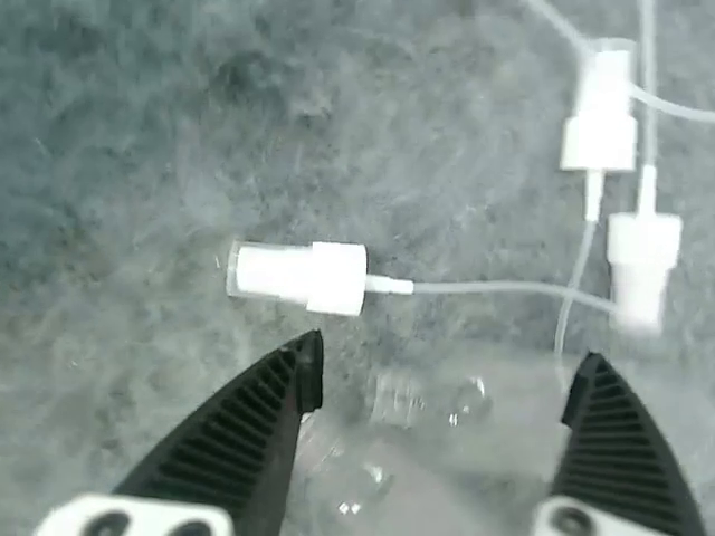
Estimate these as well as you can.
From the lens, the point at (670, 307) is about 20.2 cm away.
Between the point at (687, 507) and the point at (659, 238), the one lying at greater depth is the point at (659, 238).
The straight-line distance between the point at (575, 236) and the point at (687, 507) is 13.0 cm.
